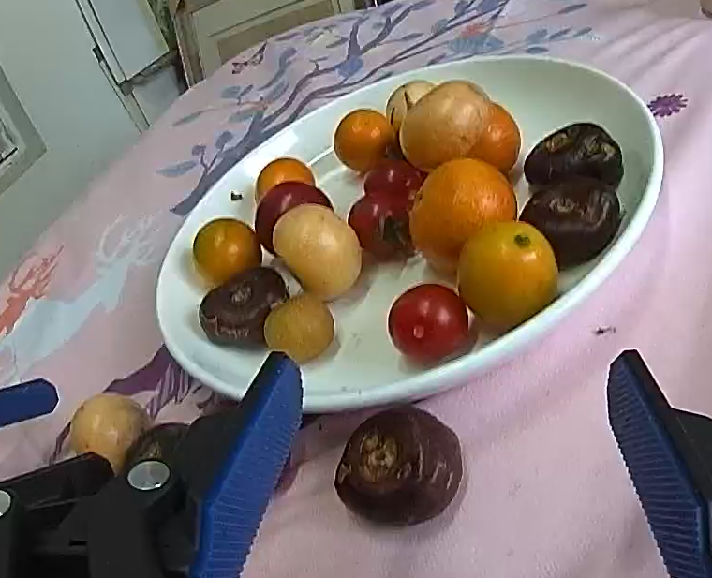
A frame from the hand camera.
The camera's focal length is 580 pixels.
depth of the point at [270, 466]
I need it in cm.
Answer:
10.7 cm
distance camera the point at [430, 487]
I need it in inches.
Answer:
6.6 in
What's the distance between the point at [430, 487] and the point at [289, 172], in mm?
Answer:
209 mm
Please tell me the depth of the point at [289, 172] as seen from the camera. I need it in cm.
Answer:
32.4 cm
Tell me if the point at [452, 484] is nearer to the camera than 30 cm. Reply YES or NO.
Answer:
YES
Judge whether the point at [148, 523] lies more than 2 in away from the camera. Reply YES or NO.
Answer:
YES
